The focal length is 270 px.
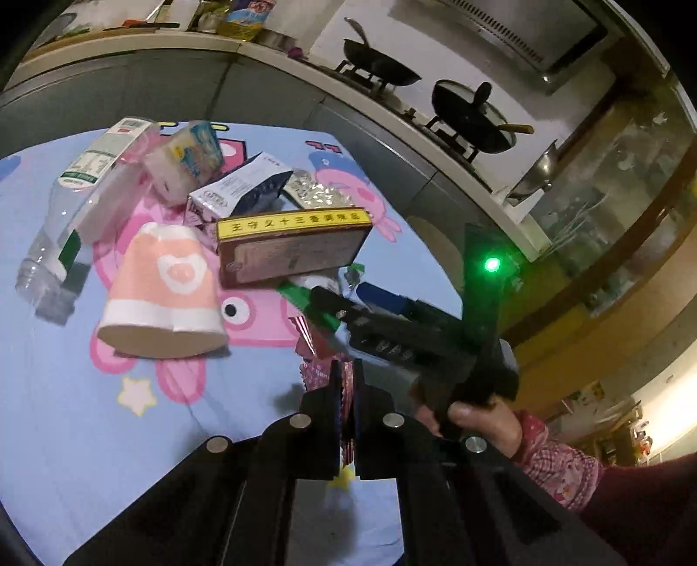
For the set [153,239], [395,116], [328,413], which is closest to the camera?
[328,413]

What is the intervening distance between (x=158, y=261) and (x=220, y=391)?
9.7 centimetres

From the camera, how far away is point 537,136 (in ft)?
2.47

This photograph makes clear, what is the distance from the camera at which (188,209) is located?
185 mm

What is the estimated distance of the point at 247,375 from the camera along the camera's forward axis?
18.1 cm

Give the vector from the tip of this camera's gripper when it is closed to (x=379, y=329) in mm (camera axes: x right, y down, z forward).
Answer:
(21, -16, 30)

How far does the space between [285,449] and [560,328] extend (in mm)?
643

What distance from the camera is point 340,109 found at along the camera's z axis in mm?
581

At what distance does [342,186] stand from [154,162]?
0.29 meters

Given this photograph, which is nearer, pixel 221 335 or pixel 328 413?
pixel 328 413

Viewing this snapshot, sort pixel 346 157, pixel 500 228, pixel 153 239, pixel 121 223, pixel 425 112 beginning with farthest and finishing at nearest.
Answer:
1. pixel 425 112
2. pixel 500 228
3. pixel 346 157
4. pixel 121 223
5. pixel 153 239

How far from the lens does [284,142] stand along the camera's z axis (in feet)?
1.28

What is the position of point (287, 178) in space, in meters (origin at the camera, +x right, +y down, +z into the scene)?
(-0.061, -0.128, 0.258)

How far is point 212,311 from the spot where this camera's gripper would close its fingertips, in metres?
0.09

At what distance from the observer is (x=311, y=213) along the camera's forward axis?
193 millimetres

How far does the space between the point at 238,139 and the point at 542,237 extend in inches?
30.81

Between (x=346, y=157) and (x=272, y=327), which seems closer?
(x=272, y=327)

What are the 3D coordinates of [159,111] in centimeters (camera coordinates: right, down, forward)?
(-53.0, -53.6, 47.9)

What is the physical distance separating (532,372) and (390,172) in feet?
2.02

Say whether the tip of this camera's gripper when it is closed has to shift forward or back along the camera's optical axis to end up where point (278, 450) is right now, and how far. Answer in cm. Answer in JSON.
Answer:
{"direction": "back", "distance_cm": 6.6}

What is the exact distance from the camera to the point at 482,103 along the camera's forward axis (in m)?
0.45

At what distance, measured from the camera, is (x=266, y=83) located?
57.8cm

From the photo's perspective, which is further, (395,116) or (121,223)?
(395,116)

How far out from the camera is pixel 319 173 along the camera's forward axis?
15.28 inches

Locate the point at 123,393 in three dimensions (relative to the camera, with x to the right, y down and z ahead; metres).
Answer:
(-0.143, 0.061, 0.120)

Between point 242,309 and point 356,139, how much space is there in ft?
2.00

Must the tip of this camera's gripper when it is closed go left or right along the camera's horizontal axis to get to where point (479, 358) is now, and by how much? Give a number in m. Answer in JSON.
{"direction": "right", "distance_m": 0.086}
